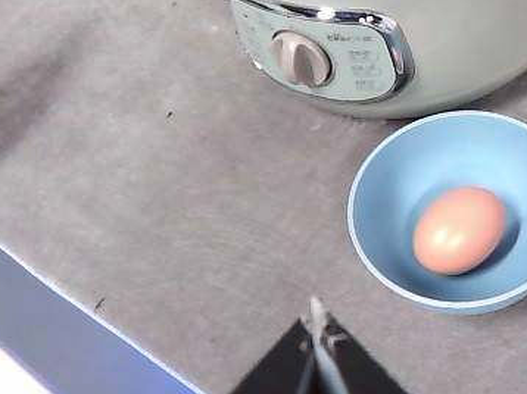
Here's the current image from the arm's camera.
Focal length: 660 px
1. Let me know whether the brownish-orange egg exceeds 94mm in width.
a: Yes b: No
b
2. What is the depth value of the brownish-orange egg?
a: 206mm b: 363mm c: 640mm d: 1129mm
b
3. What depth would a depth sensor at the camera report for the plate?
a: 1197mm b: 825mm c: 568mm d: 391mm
d
